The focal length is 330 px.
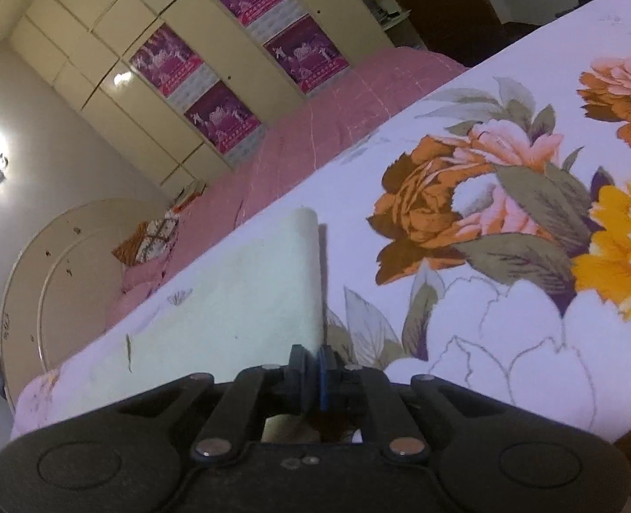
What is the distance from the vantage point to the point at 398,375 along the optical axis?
122 mm

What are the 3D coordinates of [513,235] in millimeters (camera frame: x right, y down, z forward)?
(85, -11, 124)

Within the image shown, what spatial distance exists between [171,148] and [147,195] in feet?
1.315

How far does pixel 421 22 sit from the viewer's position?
7.043ft

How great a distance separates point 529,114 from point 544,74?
58mm

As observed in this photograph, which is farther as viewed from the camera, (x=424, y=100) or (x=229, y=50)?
(x=229, y=50)

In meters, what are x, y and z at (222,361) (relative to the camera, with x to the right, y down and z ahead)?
(-0.052, 0.057, 0.171)

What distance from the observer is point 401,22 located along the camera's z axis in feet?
6.881

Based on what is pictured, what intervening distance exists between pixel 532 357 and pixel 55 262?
188.2 cm

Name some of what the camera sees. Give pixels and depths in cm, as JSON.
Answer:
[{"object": "flowered sheet", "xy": [518, 240], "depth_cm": 12.1}]

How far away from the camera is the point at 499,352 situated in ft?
0.325

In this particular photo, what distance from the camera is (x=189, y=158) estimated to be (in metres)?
2.331

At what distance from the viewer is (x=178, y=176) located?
2.403 m

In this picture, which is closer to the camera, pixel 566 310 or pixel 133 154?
pixel 566 310

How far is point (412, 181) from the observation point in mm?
195

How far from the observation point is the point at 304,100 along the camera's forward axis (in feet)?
7.075

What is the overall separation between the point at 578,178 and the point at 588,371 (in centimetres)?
9.1

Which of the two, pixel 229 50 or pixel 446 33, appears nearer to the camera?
pixel 229 50
